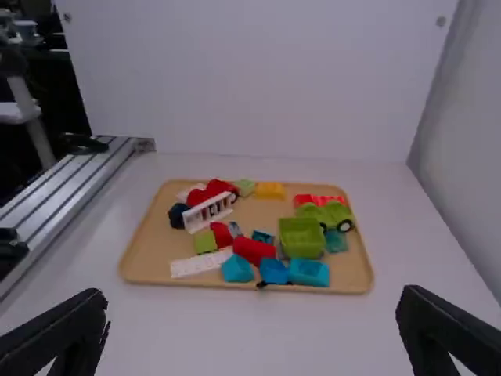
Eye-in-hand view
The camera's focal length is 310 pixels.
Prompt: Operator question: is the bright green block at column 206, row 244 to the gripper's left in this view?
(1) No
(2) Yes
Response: (2) Yes

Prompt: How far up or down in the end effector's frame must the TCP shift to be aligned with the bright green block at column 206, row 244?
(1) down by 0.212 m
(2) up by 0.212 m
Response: (1) down by 0.212 m

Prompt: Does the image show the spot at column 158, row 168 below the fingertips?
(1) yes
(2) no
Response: (2) no

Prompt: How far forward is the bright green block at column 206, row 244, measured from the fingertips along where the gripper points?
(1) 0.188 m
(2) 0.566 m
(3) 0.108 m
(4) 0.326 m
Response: (4) 0.326 m

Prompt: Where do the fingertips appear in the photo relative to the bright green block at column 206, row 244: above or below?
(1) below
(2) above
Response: (1) below

